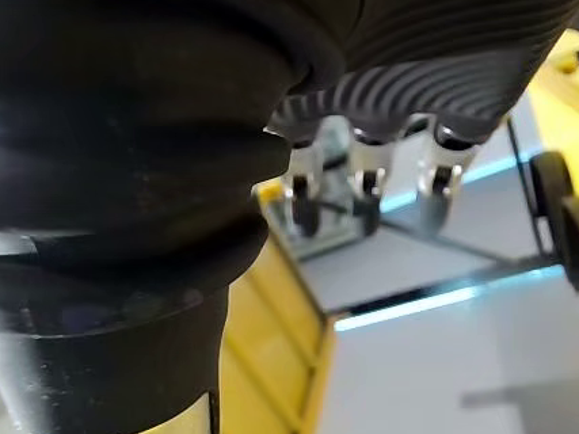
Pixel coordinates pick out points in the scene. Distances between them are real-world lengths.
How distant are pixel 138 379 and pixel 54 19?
0.148 ft

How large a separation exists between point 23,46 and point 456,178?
0.156m

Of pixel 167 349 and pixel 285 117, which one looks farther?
pixel 285 117

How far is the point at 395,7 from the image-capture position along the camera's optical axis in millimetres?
72

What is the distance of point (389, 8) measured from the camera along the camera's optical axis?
0.072m

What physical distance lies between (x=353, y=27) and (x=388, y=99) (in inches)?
1.70

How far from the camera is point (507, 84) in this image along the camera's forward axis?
9.9 centimetres

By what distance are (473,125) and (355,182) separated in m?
0.072

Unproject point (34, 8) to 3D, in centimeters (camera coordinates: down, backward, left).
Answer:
(-1.8, -4.0, 2.2)

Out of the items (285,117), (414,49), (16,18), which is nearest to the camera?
(16,18)

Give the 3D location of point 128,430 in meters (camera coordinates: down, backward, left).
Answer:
(0.033, -0.062, 0.025)

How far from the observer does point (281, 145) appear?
0.234ft

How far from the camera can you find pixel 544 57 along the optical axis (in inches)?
3.54

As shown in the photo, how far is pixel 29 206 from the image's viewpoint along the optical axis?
46mm

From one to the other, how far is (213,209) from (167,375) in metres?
0.026

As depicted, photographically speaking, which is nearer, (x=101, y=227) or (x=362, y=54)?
(x=101, y=227)

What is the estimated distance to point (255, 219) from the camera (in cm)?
7.4

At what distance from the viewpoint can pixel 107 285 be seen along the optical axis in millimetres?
52

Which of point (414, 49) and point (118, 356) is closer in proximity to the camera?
point (118, 356)

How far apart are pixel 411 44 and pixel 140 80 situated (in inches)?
2.26

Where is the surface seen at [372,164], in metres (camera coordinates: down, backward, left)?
(-0.021, -0.173, -0.035)

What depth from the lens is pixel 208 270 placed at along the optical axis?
6.1 centimetres

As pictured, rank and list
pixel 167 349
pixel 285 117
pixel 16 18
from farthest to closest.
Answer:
1. pixel 285 117
2. pixel 167 349
3. pixel 16 18
